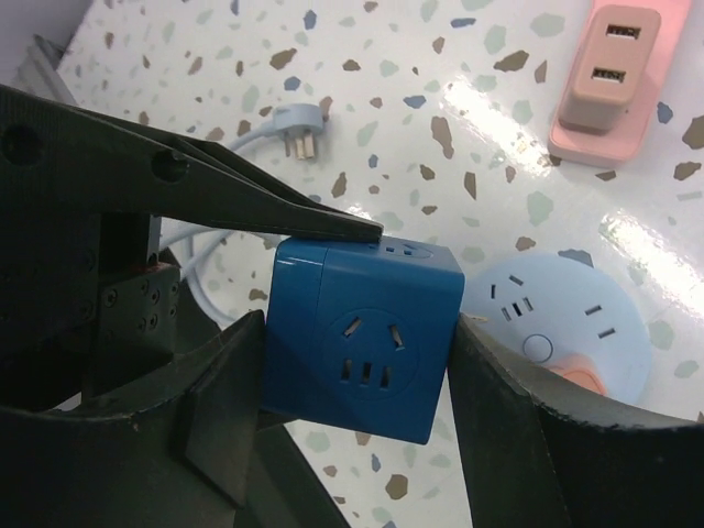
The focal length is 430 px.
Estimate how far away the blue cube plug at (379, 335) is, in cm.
13.1
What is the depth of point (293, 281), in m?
0.13
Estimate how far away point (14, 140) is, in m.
0.08
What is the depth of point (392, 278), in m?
0.13
